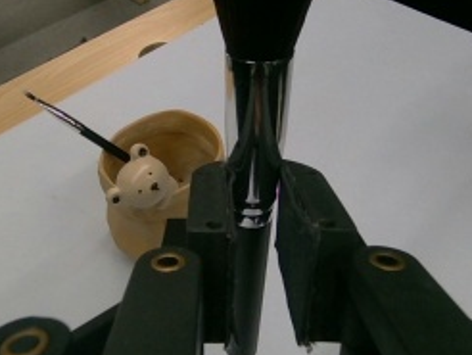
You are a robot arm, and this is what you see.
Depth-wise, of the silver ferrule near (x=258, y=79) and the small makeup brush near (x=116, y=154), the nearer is the silver ferrule.
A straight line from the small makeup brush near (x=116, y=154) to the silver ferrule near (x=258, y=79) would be 19 cm long.
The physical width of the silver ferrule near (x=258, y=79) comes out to 1 cm.
